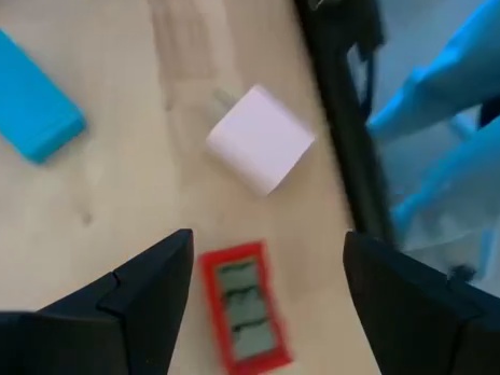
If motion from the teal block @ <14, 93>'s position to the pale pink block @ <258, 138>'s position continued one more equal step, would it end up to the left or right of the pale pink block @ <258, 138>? right
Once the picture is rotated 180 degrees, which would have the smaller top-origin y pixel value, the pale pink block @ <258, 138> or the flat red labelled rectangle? the flat red labelled rectangle
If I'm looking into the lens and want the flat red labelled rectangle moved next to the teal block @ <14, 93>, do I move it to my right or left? right
